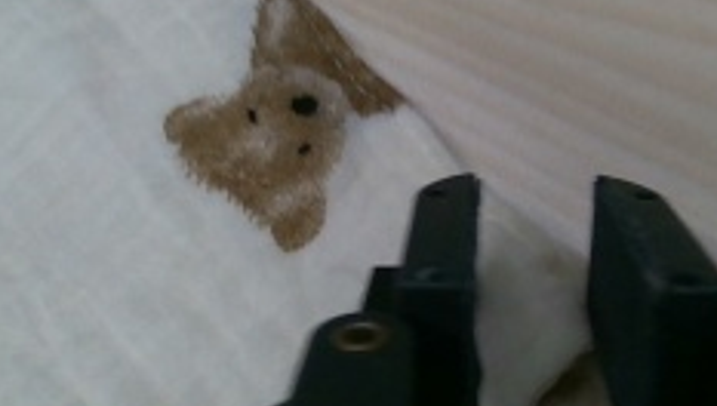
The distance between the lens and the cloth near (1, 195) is 141 millimeters.
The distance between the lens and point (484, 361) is 102 millimeters.
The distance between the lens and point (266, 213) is 131 millimeters.
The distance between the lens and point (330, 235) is 127 millimeters.
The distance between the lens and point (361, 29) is 144 millimeters.
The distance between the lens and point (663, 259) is 72 millimeters.
